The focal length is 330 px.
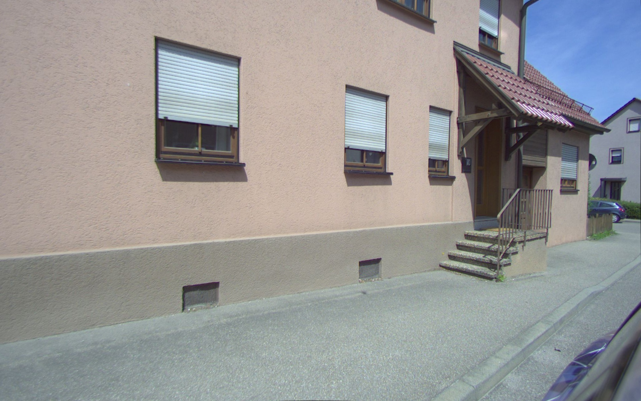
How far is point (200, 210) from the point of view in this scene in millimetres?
3726

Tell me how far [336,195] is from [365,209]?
23.0 inches

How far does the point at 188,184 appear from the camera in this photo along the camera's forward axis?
3643mm

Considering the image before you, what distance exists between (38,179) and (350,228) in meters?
3.61

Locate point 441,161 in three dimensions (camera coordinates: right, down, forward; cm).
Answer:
(249, -66, 655)

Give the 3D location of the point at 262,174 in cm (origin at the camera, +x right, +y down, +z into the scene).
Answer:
(-67, -26, 413)

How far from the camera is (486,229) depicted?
6.65 metres

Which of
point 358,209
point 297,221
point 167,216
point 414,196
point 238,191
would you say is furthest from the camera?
point 414,196

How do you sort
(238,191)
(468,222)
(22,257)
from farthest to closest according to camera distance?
(468,222)
(238,191)
(22,257)

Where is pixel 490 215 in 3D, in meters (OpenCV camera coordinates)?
(3.91, 0.40, 7.43)

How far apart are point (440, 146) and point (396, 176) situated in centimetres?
135

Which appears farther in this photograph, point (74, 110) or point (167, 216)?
point (167, 216)

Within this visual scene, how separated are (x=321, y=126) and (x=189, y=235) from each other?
7.22 feet

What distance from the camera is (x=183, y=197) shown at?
3.62 metres

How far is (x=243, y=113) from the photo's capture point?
397 centimetres

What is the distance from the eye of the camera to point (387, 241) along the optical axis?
17.4 ft

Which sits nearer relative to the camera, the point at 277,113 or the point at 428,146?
the point at 277,113

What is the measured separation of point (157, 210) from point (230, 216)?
0.79m

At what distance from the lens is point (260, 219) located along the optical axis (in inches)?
162

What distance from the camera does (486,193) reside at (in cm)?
749

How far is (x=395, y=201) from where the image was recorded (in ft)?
17.9

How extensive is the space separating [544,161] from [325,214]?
290 inches

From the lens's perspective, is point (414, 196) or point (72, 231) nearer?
point (72, 231)
